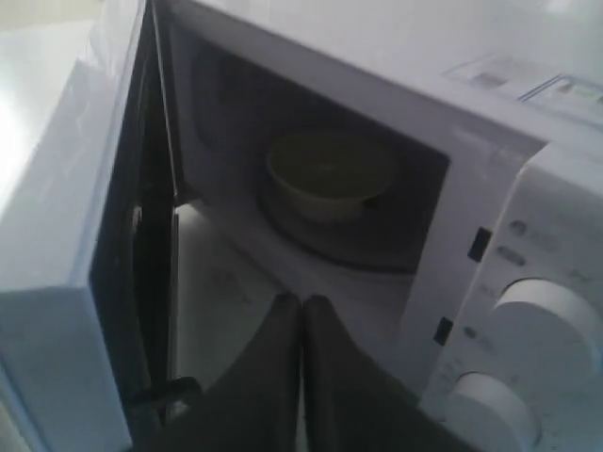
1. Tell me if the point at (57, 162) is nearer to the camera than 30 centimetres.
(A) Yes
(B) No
A
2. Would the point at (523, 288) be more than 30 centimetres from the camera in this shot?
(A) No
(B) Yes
A
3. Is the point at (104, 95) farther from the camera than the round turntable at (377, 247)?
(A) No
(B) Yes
A
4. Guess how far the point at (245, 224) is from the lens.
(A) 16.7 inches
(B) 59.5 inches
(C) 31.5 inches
A
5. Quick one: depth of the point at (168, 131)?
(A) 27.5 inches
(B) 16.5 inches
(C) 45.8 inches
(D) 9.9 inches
B
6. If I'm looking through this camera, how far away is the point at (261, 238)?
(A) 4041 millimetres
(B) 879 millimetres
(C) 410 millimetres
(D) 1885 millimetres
C
